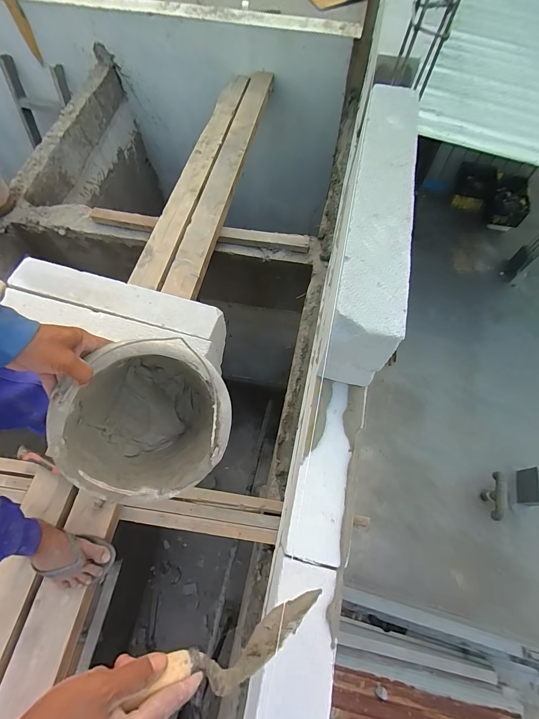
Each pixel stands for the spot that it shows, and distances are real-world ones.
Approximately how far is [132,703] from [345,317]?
0.455m

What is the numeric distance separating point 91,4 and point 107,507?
222.7 centimetres

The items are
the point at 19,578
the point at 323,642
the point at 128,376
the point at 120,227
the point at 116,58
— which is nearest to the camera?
the point at 323,642

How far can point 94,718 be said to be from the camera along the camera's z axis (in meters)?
0.255

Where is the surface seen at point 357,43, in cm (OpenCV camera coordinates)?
(39.3, -140.9, 147.6)

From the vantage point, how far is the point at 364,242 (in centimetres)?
51.1

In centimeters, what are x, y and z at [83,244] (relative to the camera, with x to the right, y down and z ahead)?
(-79.9, -49.4, 142.3)

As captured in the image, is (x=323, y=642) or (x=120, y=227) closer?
(x=323, y=642)

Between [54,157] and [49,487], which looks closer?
[49,487]

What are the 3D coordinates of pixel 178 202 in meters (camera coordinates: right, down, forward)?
(-0.351, -0.603, 1.272)

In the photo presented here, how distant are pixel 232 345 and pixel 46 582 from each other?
4.693ft

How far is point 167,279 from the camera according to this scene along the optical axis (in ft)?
3.798

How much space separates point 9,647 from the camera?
2.335 feet

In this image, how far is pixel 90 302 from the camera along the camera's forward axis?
0.861 m

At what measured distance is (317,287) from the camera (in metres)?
1.231

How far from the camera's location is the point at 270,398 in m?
2.665

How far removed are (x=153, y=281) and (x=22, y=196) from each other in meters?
0.795

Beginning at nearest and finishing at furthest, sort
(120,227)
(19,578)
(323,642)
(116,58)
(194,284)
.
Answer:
(323,642) → (19,578) → (194,284) → (120,227) → (116,58)

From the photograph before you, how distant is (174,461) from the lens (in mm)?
560

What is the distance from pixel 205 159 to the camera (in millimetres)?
1396

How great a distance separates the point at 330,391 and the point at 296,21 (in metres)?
1.787

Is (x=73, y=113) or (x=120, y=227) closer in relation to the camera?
(x=120, y=227)

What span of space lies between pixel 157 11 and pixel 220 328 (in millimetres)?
1618
